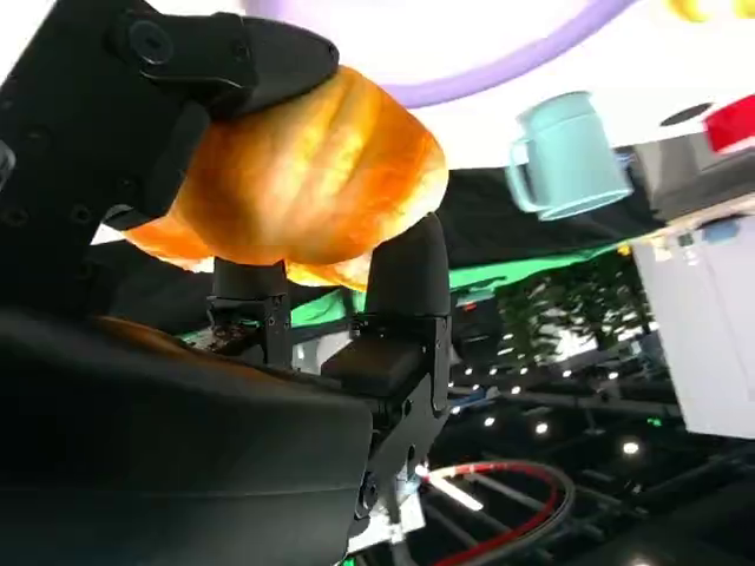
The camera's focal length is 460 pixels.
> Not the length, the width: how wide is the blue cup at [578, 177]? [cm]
9 centimetres.
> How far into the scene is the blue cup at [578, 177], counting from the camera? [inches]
15 inches.
